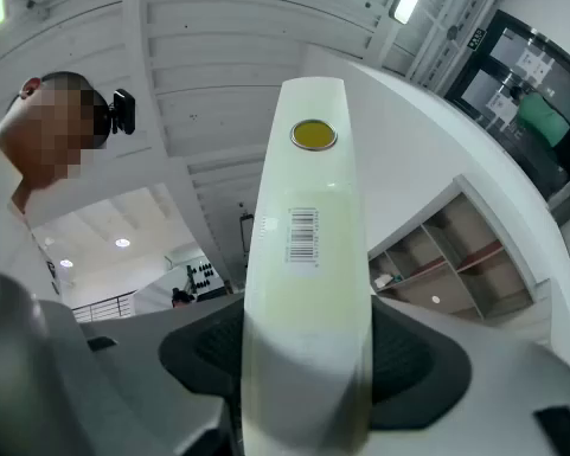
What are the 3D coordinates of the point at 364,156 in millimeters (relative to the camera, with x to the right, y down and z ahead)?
(516, -468, 1041)

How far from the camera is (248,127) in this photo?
1.724 metres

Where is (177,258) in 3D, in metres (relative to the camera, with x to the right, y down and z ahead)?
(-4.554, 1.340, 7.203)

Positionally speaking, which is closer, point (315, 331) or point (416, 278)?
point (315, 331)

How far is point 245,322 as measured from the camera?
8.4 centimetres

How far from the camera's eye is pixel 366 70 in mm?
833

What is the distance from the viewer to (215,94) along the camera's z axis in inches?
51.21

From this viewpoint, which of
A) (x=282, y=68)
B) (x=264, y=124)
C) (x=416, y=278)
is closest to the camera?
(x=416, y=278)

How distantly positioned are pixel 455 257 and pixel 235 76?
6.585ft

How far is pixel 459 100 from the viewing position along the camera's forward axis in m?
1.586

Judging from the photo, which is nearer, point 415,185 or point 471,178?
point 471,178

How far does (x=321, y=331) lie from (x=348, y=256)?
38mm

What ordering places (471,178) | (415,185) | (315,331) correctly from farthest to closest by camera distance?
(415,185) → (471,178) → (315,331)

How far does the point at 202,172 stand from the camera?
2008 mm

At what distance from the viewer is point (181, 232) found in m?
6.746

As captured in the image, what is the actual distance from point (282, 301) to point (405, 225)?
1100 mm

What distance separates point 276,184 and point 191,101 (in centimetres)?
177.2

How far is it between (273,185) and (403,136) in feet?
3.271

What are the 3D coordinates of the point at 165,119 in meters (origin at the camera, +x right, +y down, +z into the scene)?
(-1.091, -0.916, 1.300)

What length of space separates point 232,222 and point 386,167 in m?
2.758

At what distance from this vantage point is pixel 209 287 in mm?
7589

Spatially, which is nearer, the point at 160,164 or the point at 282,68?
the point at 282,68

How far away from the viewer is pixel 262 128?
1.799 metres
